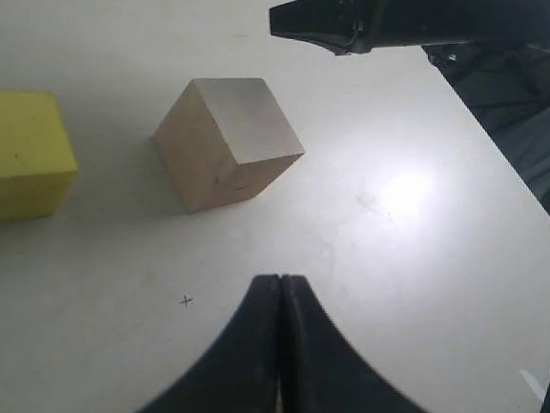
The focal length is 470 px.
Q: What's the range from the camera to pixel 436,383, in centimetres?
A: 47.1 cm
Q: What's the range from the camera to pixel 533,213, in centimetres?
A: 82.2 cm
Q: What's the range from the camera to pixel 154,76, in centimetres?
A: 45.1 cm
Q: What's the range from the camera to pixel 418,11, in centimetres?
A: 33.5 cm
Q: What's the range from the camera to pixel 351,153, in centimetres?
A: 58.4 cm
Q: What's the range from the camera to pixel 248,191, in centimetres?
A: 41.3 cm
